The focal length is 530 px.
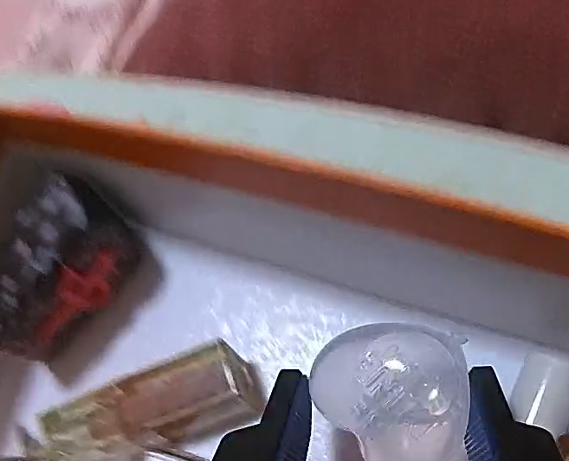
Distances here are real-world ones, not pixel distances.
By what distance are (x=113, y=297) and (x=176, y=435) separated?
5.6 centimetres

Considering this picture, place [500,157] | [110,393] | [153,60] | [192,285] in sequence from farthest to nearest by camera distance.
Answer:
[153,60], [192,285], [110,393], [500,157]

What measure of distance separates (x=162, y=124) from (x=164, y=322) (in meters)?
0.075

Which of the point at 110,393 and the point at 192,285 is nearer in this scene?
the point at 110,393

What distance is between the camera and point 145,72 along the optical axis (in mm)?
242

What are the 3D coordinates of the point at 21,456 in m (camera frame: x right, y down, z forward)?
(-0.099, 0.078, 0.164)

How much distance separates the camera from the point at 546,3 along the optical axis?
15.5 cm

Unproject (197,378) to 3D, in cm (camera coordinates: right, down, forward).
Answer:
(-2.5, 4.1, 14.4)

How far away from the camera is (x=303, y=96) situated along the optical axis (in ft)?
0.650

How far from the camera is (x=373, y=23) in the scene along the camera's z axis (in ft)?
0.588

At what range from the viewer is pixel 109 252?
0.541 ft

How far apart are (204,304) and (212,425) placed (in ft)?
0.129

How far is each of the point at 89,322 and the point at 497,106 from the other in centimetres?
15.9

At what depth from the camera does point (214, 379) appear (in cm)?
14.3

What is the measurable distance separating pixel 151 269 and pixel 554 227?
0.437 ft

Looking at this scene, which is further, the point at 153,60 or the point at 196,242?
the point at 153,60

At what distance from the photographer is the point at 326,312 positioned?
0.515 feet

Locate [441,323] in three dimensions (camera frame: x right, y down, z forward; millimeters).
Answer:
(44, 26, 145)

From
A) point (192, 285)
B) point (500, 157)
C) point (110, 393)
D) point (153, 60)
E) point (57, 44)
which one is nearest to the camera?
point (500, 157)

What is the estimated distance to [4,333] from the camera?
148 mm

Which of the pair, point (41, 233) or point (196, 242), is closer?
point (41, 233)

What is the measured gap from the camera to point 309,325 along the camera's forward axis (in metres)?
0.157

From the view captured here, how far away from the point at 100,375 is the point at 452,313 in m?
0.117
